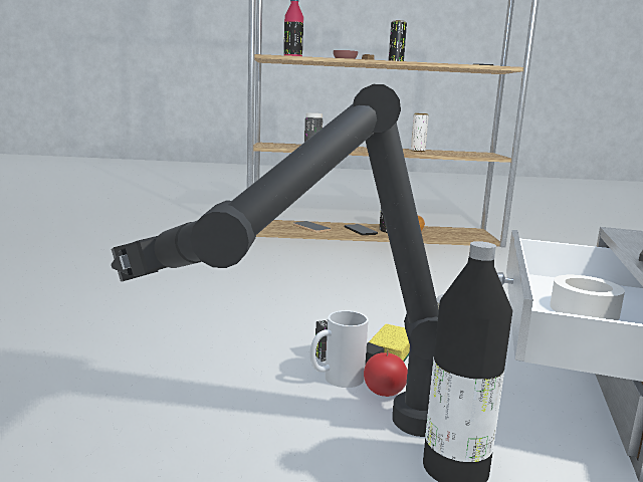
What margin of depth does the mug near (343, 348) have over the bottle near (467, 372)? Answer in m.
0.254 m.
What's the range from the camera to point (174, 207)? Answer in m.
2.330 m.
What is the distance between the camera and point (605, 278)? Answer in m.
1.112 m.
which is deeper point (313, 352) or point (610, 371)
Point (313, 352).
whats closer to the camera point (324, 360) or point (620, 387)
Point (620, 387).
The bottle near (467, 372) to the mug near (343, 348), how far? Answer in m.
0.291 m.
Estimate how far from the lens point (255, 433) is. Answer in m.
0.786 m.
How far are point (174, 207) and point (313, 352) from each other? Answer in m.
1.589 m.
